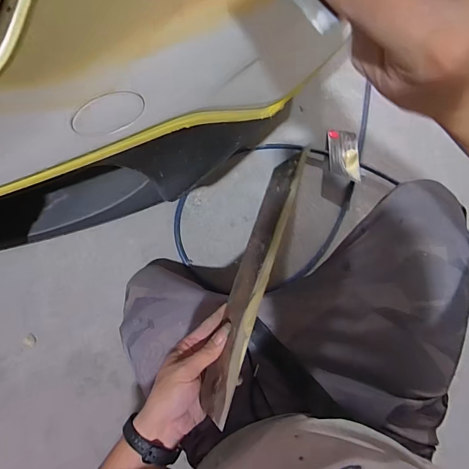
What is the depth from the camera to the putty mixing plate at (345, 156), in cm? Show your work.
Opposite edges: (347, 131), (351, 180)
Physical size parallel to the image plane ≈ 12.2 cm
Size in the image = √((351 - 347)² + (180 - 131)²) = 49 px
Focal length ≈ 360 px
Distance from the camera = focal length × physical size / size in the image = 360 × 12.2 / 49 = 89.6 cm
